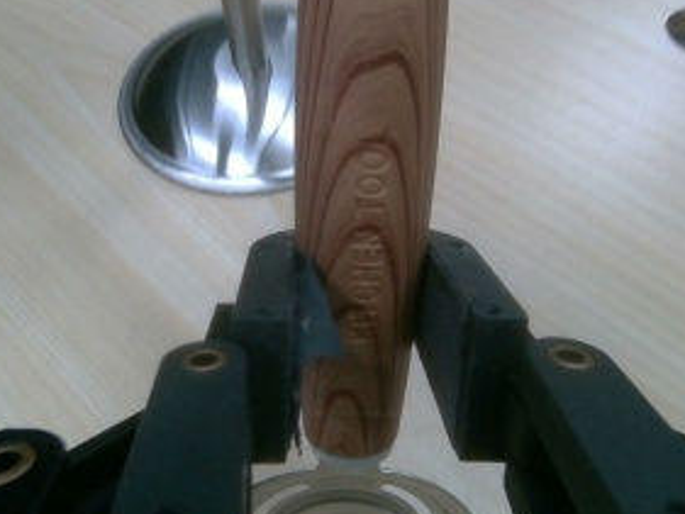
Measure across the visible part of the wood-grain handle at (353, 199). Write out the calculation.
True span ~ 2.3 cm
Edges: (295, 197), (429, 203)
Span in pixels = sqrt((429 - 295)**2 + (203 - 197)**2) = 134 px
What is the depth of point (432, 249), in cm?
9.4
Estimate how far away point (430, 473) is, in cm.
18.8
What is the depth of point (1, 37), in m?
0.326
